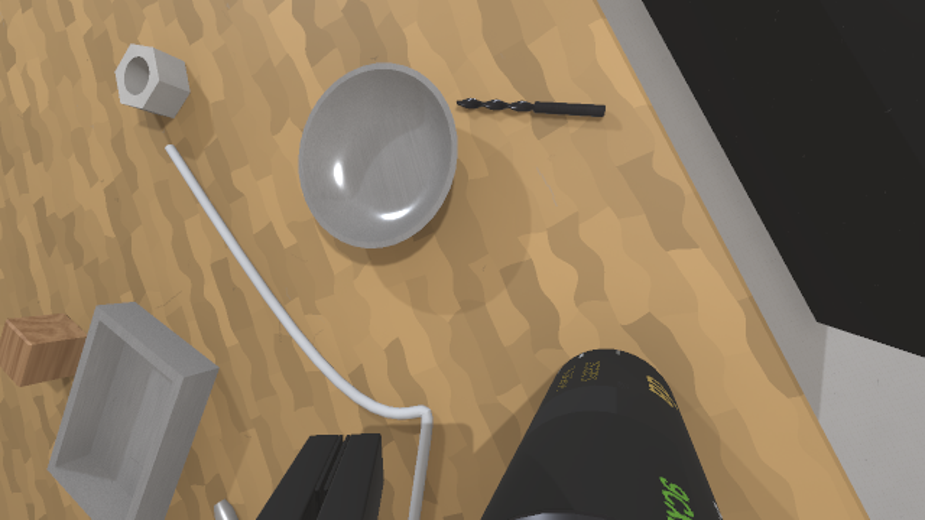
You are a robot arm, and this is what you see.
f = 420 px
Are my fingertips within 20 centimetres of the block at (x=41, y=348)? (yes/no) No.
How much do the fingers need to go left or right to get in line with the drill bit at (x=538, y=107)? Right 6.4 centimetres.
How far are the tips of the gripper jaws from the can at (x=606, y=449)? Roughly 5.8 centimetres.
In the camera on the hand, the nut at (x=161, y=85) is how much up or down from the gripper center line? Up 12.3 centimetres.
